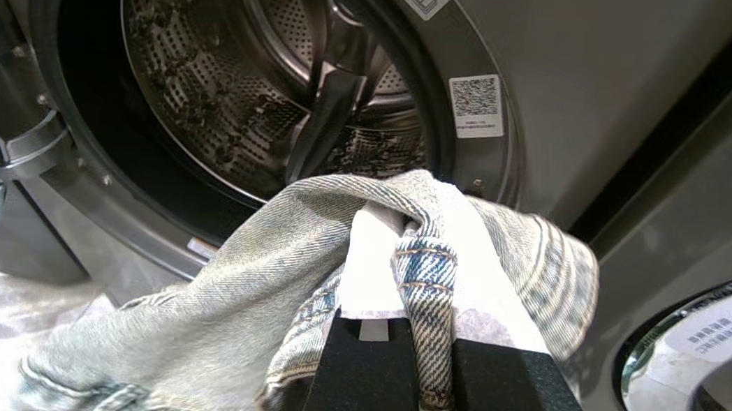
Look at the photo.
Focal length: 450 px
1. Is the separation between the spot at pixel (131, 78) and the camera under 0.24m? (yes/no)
no
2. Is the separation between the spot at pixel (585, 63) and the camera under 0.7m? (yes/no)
yes
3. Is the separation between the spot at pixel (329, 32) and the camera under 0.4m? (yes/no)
no
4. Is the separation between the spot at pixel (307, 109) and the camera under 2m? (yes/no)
yes
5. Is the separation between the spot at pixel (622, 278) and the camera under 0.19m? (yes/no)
no
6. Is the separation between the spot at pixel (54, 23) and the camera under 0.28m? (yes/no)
no
